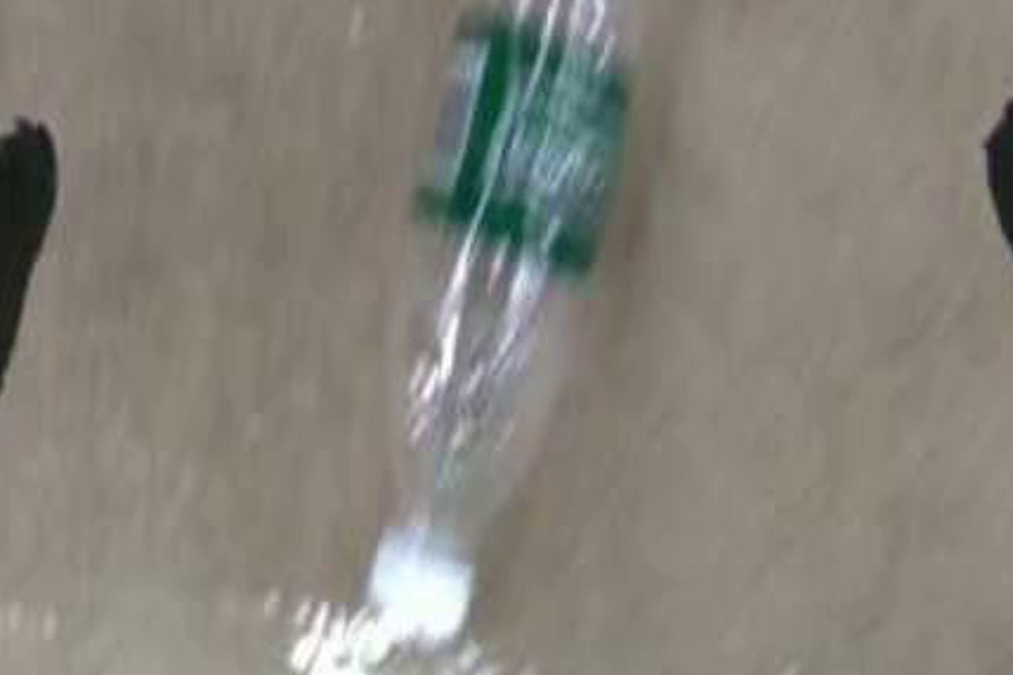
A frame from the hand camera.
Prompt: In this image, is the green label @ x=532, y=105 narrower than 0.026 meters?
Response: No

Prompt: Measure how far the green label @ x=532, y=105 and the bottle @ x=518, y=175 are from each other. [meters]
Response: About 0.017 meters apart.

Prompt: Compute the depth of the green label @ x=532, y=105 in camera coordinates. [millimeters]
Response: Roughly 358 millimeters from the viewpoint.

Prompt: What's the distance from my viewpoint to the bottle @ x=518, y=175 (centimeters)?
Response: Estimated at 35.6 centimeters.

